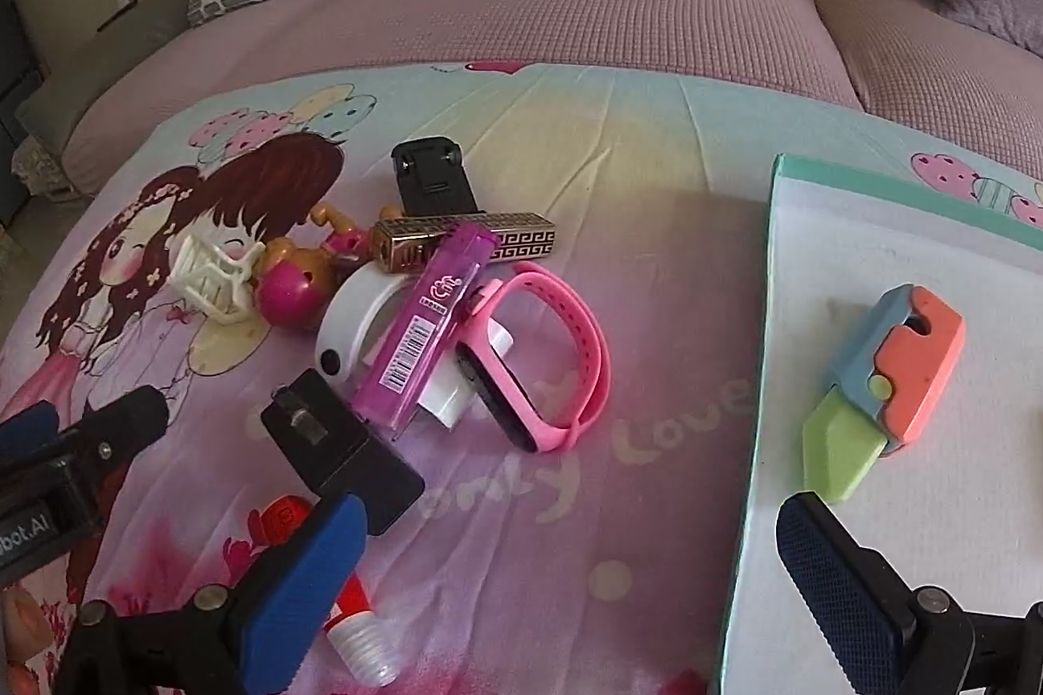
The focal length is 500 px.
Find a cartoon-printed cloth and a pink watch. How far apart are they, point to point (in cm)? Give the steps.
Cartoon-printed cloth: at (547, 598), depth ≈ 14.9 cm
Pink watch: at (479, 363), depth ≈ 15.8 cm
Offset across the image ≈ 8.1 cm
Depth offset = 15.8 − 14.9 = 0.9 cm
Distance = √(offset across the image² + depth offset²) = √(8.1² + 0.9²) = 8.1 cm
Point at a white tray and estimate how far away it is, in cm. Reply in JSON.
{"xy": [971, 512], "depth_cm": 13.6}
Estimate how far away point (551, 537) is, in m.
0.160
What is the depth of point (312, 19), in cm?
51.1
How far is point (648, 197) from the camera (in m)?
0.236
